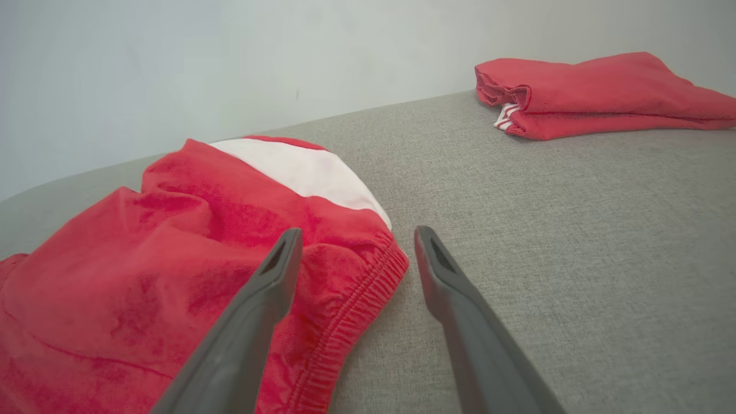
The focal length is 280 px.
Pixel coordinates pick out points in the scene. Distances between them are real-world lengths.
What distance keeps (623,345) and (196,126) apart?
27.14 inches

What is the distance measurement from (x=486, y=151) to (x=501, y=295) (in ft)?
0.452

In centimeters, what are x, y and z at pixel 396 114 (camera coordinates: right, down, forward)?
(3.3, -13.8, 34.4)

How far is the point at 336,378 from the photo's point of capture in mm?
124

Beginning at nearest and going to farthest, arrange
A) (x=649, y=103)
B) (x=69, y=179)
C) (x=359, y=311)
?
(x=359, y=311) → (x=649, y=103) → (x=69, y=179)

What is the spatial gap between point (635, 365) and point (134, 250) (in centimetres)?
25.2

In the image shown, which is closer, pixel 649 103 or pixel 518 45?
pixel 649 103

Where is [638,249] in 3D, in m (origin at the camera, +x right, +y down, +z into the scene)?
(0.147, 0.012, 0.149)

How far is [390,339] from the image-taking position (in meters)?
0.139

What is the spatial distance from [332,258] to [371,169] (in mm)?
128

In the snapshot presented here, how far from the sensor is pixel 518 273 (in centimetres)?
15.2

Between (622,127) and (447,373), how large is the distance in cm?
25.3

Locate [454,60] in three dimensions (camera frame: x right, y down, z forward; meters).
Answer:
(0.150, -0.296, 0.495)

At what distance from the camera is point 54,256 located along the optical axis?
16.3cm

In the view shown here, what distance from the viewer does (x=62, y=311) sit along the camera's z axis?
13.2 centimetres

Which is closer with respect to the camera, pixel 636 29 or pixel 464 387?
pixel 464 387

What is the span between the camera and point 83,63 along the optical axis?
487mm

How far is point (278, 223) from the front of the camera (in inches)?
6.36

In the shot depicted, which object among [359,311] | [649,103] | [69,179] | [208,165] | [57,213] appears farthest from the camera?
[69,179]

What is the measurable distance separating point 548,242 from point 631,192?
0.076 m

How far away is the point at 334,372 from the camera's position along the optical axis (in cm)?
12.4

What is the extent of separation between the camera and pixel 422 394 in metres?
0.122
